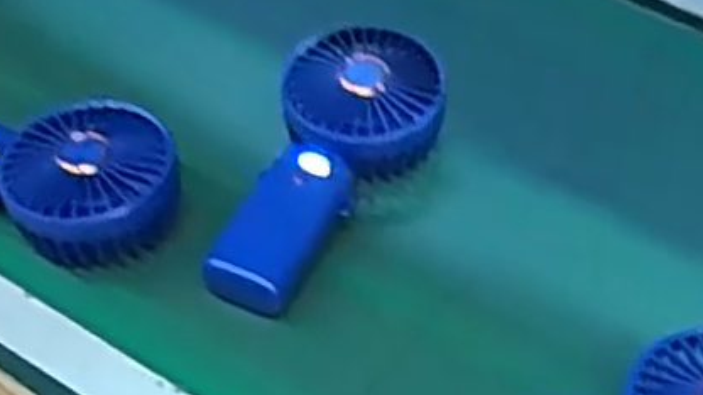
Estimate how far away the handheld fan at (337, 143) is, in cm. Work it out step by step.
Opposite edges: (391, 30), (270, 318)
Physical size ≈ 16.3 cm
Apparent size = √((391 − 270)² + (318 − 30)²) = 312 px
Focal length ≈ 1180 px
Depth = focal length × physical size / apparent size = 1180 × 16.3 / 312 = 61.6 cm
